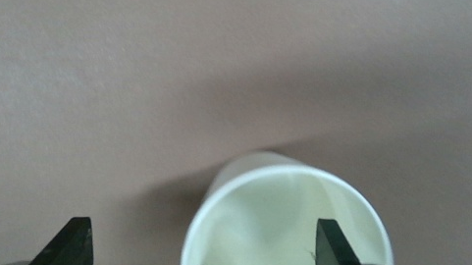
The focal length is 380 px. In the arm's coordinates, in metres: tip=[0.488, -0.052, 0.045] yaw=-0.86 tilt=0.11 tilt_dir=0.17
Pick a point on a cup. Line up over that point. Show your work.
Cup: at (249, 245)
Where the gripper would land: (203, 239)
Gap right in the picture ≈ 0.024 m
Gap up in the picture ≈ -0.022 m
Picture right, in the arm's axes = (cos(yaw), sin(yaw)) = (cos(-0.86), sin(-0.86)) = (0.652, -0.758)
Picture up, in the arm's axes = (-sin(yaw), cos(yaw)) = (0.758, 0.652)
Move = gap right × picture right + gap up × picture up = 0.024 × (0.652, -0.758) + (-0.022) × (0.758, 0.652) = (-0.001, -0.033) m
New position = tip + move = (0.488, -0.052) + (-0.001, -0.033) = (0.487, -0.085) m
Distance to move = √((-0.001)² + (-0.033)²) = 0.033 m
Lined up already (within 0.02 m)? 0.033 ≥ 0.02, so no
